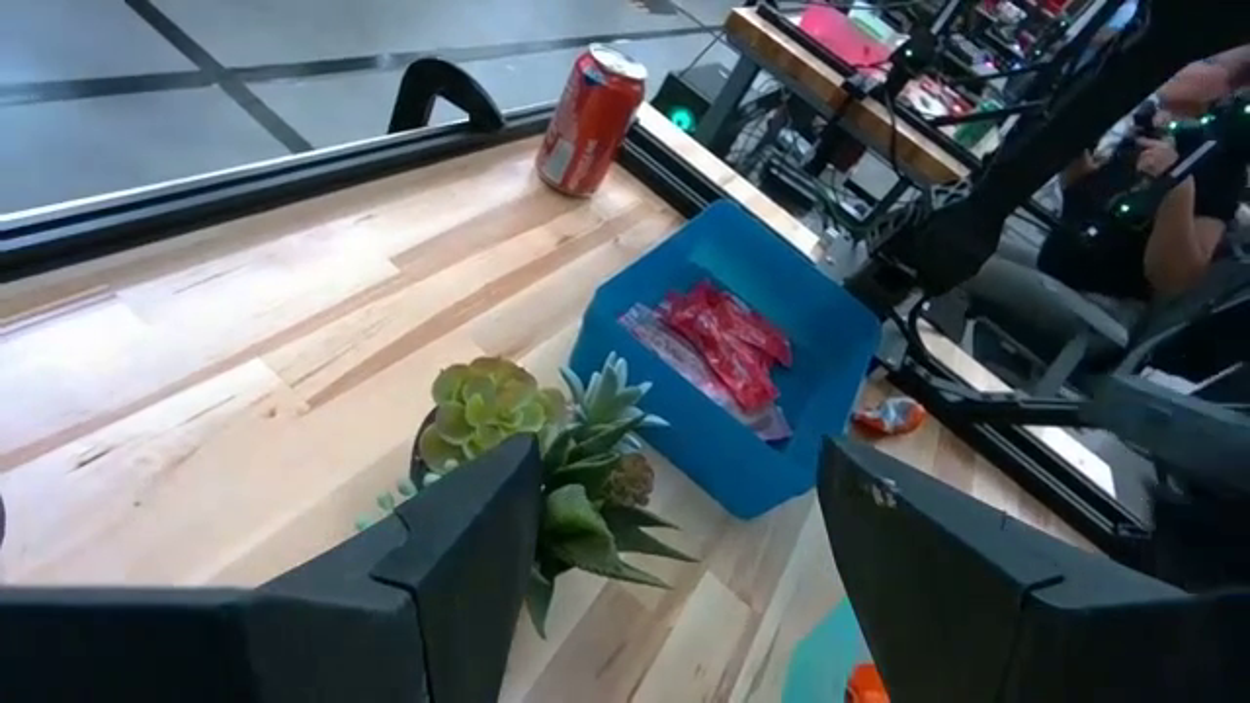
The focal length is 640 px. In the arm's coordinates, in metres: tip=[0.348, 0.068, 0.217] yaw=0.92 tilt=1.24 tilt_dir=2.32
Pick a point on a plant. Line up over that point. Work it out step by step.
Plant: at (493, 401)
Going straight down, the gripper lands: below the picture
Gap right in the picture ≈ -0.013 m
Gap up in the picture ≈ 0.136 m
Picture right, in the arm's axes = (cos(yaw), sin(yaw)) = (cos(0.92), sin(0.92)) = (0.606, 0.796)
Picture up, in the arm's axes = (-sin(yaw), cos(yaw)) = (-0.796, 0.606)
Move = gap right · picture right + gap up · picture up = -0.013 · (0.606, 0.796) + 0.136 · (-0.796, 0.606) = (-0.116, 0.072) m
Target = tip + move = (0.348, 0.068) + (-0.116, 0.072) = (0.232, 0.140) m
Distance to move = √((-0.116)² + 0.072²) = 0.137 m
Lined up before moving (within 0.02 m)? 0.137 ≥ 0.02, so no
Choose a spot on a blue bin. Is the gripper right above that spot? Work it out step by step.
Blue bin: at (752, 471)
Going straight down, the gripper lands: below the picture
Gap right in the picture ≈ 0.161 m
Gap up in the picture ≈ 0.182 m
Picture right, in the arm's axes = (cos(yaw), sin(yaw)) = (cos(0.92), sin(0.92)) = (0.606, 0.796)
Picture up, in the arm's axes = (-sin(yaw), cos(yaw)) = (-0.796, 0.606)
Move = gap right · picture right + gap up · picture up = 0.161 · (0.606, 0.796) + 0.182 · (-0.796, 0.606) = (-0.047, 0.238) m
Target = tip + move = (0.348, 0.068) + (-0.047, 0.238) = (0.301, 0.306) m
Distance to move = √((-0.047)² + 0.238²) = 0.243 m
Lined up (within 0.02 m)? 0.243 ≥ 0.02, so no
